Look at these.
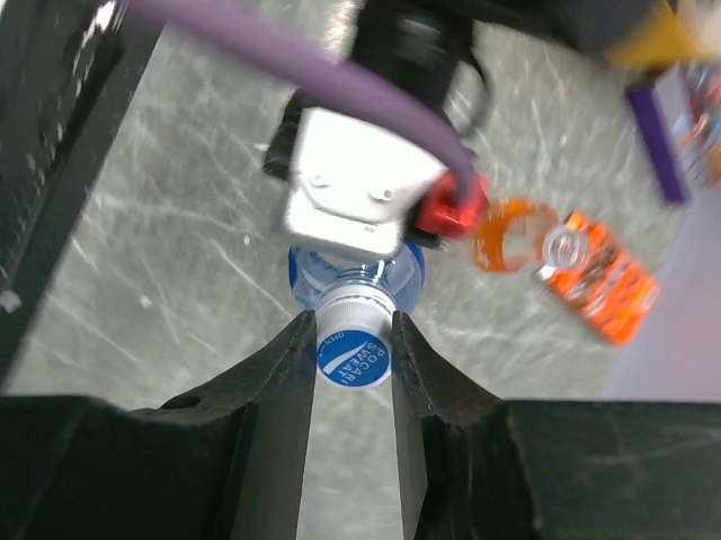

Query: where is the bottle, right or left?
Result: right
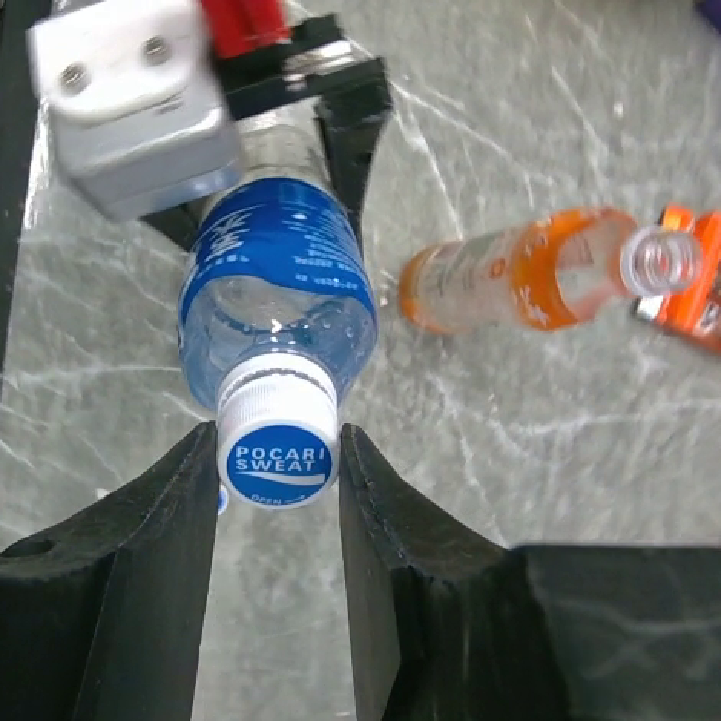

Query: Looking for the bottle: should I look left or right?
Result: right
